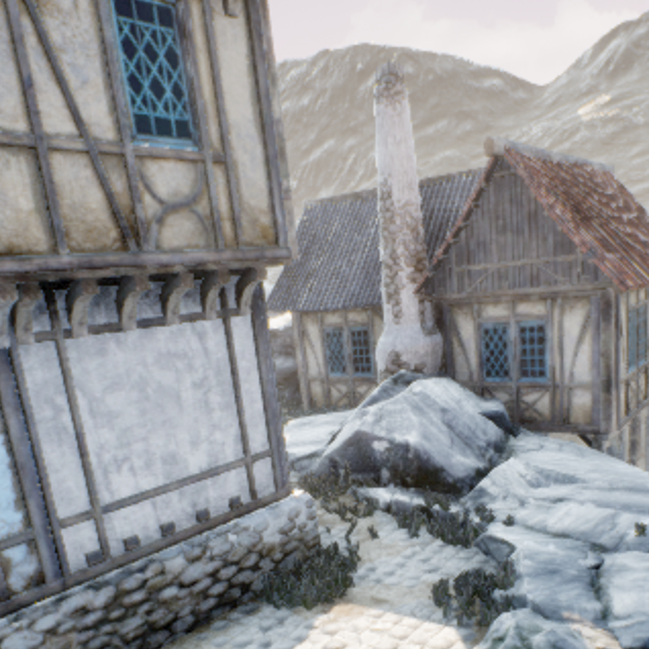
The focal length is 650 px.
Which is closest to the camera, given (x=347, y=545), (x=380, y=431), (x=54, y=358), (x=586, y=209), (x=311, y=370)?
(x=54, y=358)

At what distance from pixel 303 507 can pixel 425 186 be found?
11956mm

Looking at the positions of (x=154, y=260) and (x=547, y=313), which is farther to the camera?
(x=547, y=313)

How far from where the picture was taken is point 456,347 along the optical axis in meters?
15.3

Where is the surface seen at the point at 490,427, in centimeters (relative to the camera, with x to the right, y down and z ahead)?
(330, 207, 1247)

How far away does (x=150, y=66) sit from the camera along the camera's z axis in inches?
269

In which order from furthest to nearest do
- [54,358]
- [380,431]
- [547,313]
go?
[547,313] → [380,431] → [54,358]

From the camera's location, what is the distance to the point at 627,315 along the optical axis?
13.8 meters

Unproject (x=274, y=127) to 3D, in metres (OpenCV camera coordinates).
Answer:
(-0.51, -2.12, 8.03)

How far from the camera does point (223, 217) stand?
732 centimetres

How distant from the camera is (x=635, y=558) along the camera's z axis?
688cm

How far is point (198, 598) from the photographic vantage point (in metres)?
7.18

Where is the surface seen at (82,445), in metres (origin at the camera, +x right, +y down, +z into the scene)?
(-2.37, 1.25, 6.59)

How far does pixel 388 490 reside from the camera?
1047cm

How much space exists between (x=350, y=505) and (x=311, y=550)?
93.0 inches

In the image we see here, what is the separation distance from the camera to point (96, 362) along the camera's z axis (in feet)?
22.4

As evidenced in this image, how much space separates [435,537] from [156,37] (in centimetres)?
675

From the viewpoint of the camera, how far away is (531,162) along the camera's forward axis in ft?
47.4

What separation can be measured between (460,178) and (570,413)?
23.2ft

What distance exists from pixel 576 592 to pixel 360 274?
40.6ft

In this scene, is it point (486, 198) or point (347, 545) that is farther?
point (486, 198)

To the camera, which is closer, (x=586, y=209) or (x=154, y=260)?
(x=154, y=260)

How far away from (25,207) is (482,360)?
11029 millimetres
